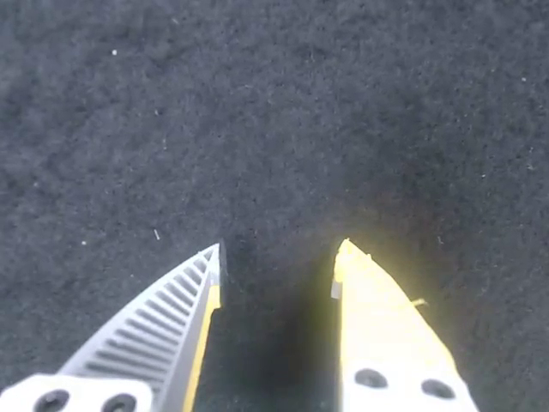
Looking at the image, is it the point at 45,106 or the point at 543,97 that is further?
the point at 543,97

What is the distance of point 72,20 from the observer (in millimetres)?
104

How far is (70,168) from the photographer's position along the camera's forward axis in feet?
0.37

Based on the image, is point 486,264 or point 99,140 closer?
point 99,140

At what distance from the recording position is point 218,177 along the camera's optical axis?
0.12 metres

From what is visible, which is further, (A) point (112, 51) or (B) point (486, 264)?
(B) point (486, 264)

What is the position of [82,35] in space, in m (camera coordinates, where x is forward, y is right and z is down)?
(0.105, -0.049, -0.044)

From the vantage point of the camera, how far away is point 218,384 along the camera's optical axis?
0.427 feet

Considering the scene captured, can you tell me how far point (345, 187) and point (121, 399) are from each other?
0.09 meters

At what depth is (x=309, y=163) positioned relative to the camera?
121 millimetres

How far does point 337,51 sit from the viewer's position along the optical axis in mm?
116

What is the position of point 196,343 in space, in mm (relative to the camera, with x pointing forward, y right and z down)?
(91, -16, 33)

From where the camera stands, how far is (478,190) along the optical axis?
5.20 inches

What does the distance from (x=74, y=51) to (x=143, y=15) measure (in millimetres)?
21

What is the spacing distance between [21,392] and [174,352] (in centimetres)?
2.8

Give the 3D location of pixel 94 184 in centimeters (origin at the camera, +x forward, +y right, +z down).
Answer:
(11.3, -4.9, -0.5)

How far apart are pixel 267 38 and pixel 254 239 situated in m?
0.06

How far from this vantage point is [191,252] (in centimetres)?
12.1

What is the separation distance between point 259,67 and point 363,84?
0.03m

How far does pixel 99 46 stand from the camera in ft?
0.35
